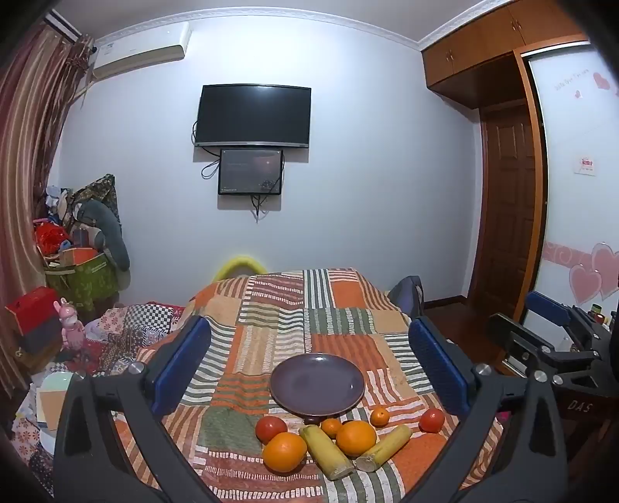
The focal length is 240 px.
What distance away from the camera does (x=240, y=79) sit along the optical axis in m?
1.271

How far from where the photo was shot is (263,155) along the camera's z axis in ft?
4.461

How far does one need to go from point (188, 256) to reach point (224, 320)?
3.362 feet

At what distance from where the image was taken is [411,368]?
1.576ft

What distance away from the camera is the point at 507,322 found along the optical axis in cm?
10.2

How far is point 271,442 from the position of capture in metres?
0.247

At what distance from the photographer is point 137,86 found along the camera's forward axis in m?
1.074

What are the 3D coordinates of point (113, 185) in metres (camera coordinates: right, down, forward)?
(-1.354, -0.444, 1.175)

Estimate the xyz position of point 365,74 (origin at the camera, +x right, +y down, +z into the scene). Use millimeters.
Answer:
(422, -1347, 1437)

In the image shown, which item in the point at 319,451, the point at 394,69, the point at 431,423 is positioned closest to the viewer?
the point at 319,451

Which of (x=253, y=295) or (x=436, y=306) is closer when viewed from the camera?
(x=253, y=295)

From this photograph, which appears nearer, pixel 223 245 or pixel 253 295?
pixel 253 295

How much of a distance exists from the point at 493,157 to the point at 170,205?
2.718 metres

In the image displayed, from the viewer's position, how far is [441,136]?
1.692 meters

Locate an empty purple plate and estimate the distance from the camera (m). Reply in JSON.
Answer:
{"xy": [317, 381], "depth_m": 0.447}

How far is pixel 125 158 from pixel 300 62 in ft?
4.632

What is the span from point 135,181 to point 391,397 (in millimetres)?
1778

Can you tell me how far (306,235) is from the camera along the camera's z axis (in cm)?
162.0
